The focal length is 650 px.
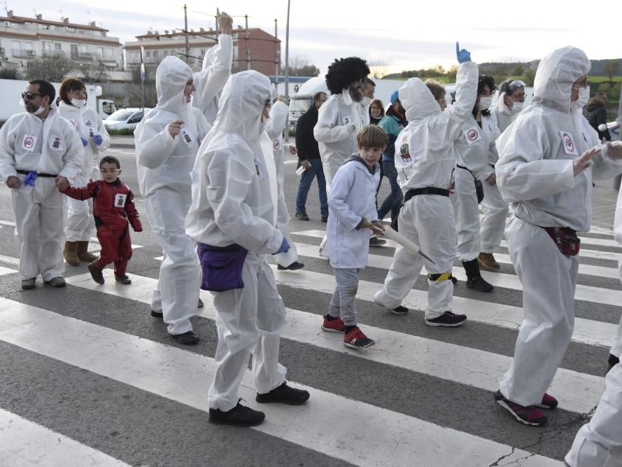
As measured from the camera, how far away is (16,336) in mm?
5141

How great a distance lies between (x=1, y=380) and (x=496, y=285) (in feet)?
15.4

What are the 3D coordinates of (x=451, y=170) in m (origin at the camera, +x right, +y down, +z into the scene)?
(1.18, -0.53, 5.40)

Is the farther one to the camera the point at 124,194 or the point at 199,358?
the point at 124,194

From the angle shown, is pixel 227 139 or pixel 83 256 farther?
pixel 83 256

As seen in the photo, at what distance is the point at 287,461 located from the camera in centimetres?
334

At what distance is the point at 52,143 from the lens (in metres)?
6.49

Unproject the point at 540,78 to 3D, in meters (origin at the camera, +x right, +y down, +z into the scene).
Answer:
(1.34, -0.90, 3.74)

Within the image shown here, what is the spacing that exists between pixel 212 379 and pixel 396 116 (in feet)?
17.0

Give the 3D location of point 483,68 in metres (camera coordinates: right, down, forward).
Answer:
(12.27, -11.67, 45.67)

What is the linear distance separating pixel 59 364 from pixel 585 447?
3476mm

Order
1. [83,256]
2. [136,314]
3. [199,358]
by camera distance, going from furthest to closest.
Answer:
[83,256] → [136,314] → [199,358]

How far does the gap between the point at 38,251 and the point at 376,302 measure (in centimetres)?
347

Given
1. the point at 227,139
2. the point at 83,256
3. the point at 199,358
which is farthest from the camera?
the point at 83,256

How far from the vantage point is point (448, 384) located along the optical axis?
4.28m

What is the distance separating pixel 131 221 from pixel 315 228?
362 centimetres

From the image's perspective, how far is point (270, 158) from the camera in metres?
3.84

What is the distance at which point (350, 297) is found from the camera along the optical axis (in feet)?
16.0

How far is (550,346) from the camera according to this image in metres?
3.68

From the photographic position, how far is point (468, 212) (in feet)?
22.2

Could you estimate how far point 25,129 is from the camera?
6468 mm

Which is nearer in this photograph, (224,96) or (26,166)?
(224,96)

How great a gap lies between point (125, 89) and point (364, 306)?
229ft
